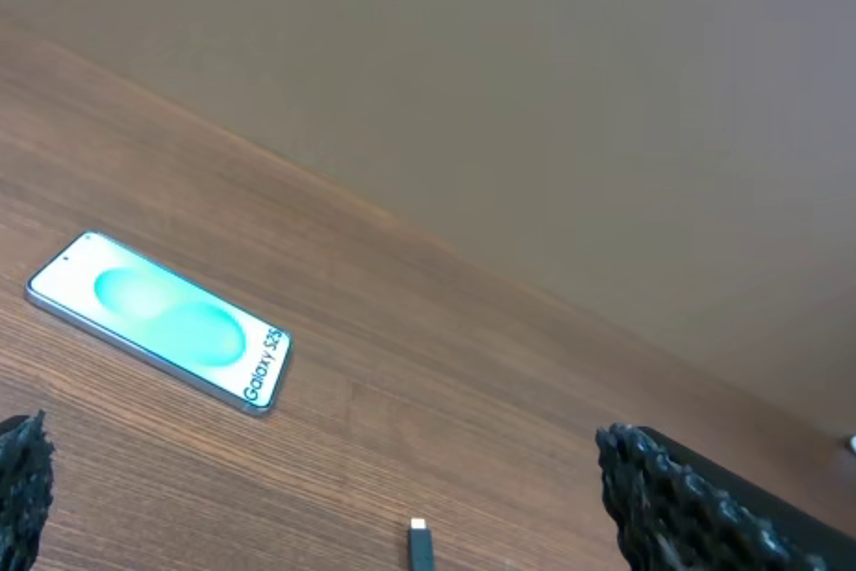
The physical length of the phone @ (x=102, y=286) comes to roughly 14.7 cm.
